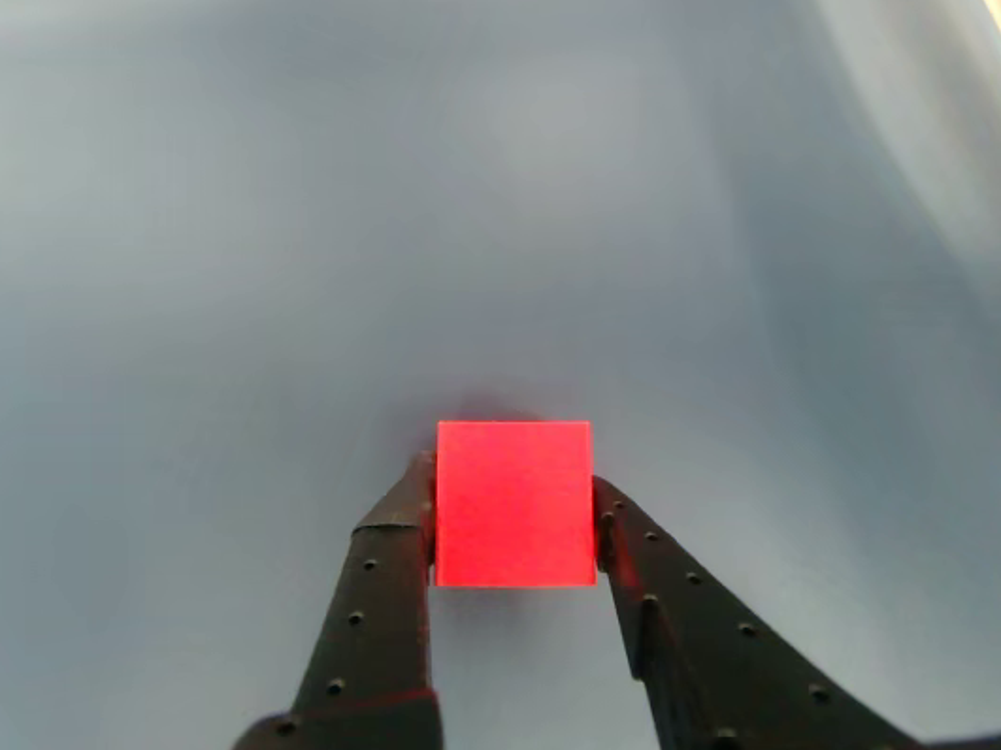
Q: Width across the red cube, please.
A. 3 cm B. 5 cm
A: A. 3 cm
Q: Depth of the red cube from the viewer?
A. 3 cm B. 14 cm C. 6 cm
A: B. 14 cm
